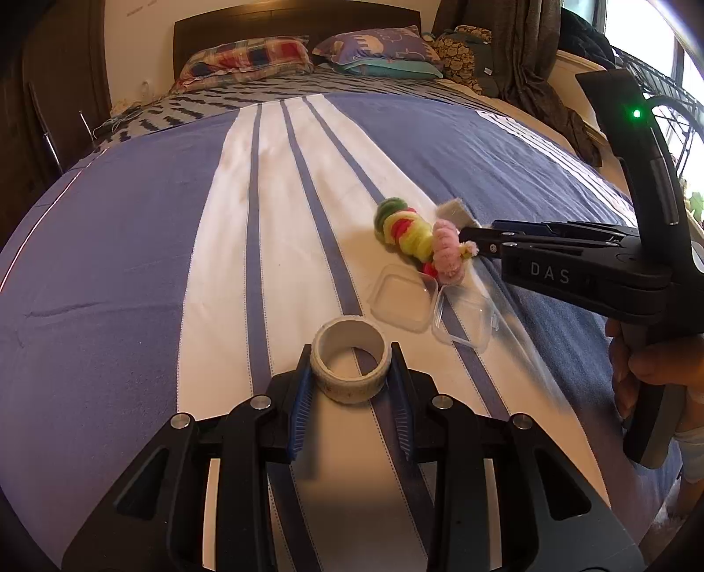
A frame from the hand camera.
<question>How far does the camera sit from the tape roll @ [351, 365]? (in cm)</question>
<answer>around 12.7 centimeters</answer>
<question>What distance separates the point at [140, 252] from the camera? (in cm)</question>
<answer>around 17.2 centimeters</answer>
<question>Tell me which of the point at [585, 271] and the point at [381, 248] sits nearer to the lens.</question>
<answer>the point at [585, 271]</answer>
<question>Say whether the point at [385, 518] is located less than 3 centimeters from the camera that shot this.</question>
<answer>no</answer>
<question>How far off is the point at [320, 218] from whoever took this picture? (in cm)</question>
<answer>around 20.4 centimeters</answer>
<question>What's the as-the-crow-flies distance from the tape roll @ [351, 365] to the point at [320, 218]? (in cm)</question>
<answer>around 12.1 centimeters</answer>
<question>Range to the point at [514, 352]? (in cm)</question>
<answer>around 13.3 centimeters</answer>
